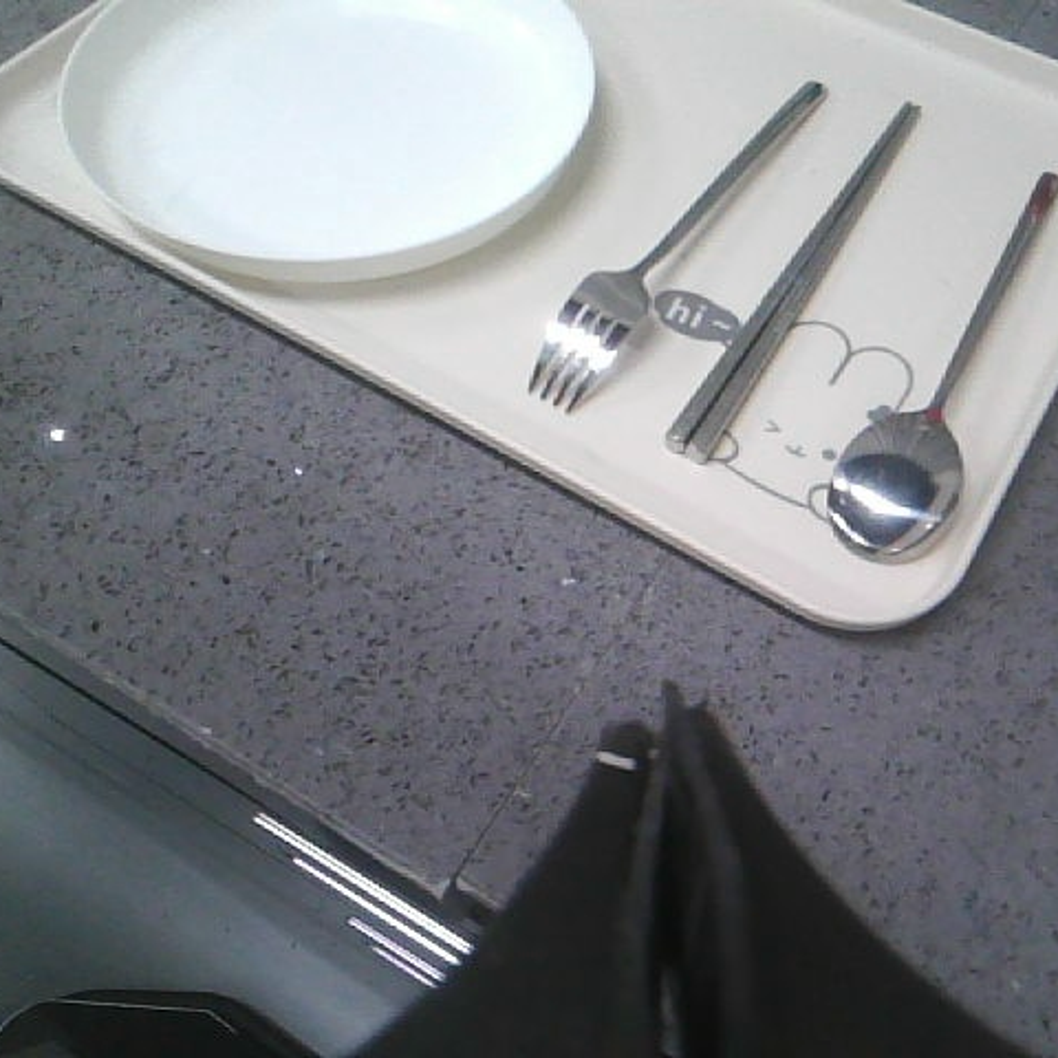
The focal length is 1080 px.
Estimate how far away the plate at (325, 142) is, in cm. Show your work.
Real size ≈ 17.1 cm
Opposite edges: (67, 141), (576, 141)
Size in the image = 576 − 67 = 509 px
Depth = focal length × real size / size in the image = 1080 × 17.1 / 509 = 36.3 cm
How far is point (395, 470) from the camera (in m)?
0.326
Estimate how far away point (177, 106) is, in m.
0.397
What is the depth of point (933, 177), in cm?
40.2
